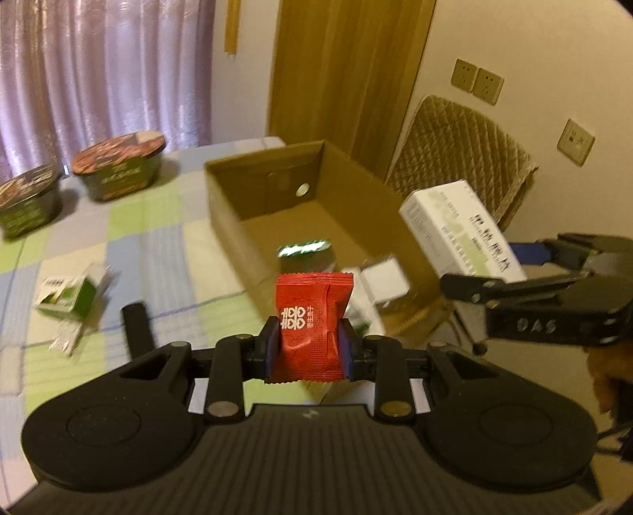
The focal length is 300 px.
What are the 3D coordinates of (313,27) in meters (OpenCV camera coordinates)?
(0.006, -0.555, 0.572)

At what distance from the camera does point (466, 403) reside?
0.057m

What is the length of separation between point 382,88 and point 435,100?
17.0cm

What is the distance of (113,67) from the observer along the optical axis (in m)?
0.948

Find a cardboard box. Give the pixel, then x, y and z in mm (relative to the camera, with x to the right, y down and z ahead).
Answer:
(253, 246), at (-57, -7, 290)

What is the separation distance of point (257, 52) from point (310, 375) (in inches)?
32.76

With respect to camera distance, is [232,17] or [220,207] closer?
[220,207]

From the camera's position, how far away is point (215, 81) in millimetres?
1125

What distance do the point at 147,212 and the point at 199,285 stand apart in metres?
0.209

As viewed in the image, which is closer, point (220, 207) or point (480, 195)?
point (220, 207)

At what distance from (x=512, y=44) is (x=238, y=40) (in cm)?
83.7

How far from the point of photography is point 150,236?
446mm

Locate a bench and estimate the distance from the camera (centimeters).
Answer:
[158, 246], 43.4 centimeters

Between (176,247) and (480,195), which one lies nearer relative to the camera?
(176,247)

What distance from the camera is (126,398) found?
56mm

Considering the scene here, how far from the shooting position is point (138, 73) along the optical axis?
3.396 ft

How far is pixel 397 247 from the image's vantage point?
16.49 inches

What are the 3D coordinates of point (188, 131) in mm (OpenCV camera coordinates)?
(-653, -645, 1386)

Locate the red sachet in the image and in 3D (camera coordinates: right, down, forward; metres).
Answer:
[311,323], at (0.000, 0.036, 0.147)

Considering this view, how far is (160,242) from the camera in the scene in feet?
1.444
